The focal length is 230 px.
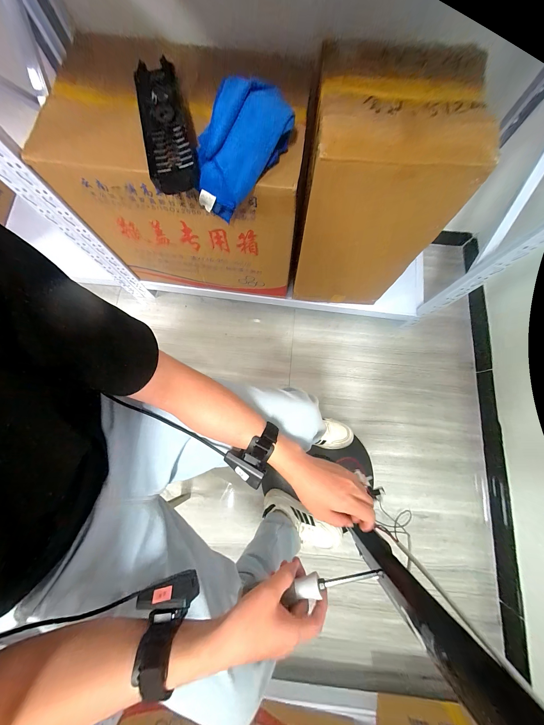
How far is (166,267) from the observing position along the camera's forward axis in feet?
2.674

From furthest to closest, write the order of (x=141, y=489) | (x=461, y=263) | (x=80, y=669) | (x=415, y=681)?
(x=461, y=263) > (x=415, y=681) > (x=141, y=489) > (x=80, y=669)

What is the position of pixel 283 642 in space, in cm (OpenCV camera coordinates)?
(1.3, 30.6, 25.5)

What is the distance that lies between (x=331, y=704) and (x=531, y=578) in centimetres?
75.3

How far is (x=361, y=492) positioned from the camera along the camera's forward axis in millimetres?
334

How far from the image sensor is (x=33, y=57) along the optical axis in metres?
0.568

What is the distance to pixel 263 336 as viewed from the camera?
104.2cm

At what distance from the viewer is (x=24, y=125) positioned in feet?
1.760

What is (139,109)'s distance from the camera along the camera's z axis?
50.2cm

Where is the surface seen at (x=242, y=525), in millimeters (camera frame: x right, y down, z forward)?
(-111, 605, 867)

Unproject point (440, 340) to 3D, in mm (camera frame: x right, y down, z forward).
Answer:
(754, -99, 1044)

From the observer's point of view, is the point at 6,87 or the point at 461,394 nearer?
the point at 6,87

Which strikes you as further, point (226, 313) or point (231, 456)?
point (226, 313)

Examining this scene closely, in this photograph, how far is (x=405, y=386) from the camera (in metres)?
1.000

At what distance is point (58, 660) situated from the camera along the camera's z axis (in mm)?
246

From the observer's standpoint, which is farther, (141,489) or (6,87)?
(6,87)

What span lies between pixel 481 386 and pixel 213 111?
4.287 ft

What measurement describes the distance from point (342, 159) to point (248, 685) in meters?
0.846

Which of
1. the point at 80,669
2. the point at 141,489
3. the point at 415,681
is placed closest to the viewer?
the point at 80,669

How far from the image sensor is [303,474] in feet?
1.099

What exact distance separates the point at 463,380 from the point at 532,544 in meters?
0.599

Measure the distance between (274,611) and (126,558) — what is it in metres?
0.242

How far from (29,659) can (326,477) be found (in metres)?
0.375
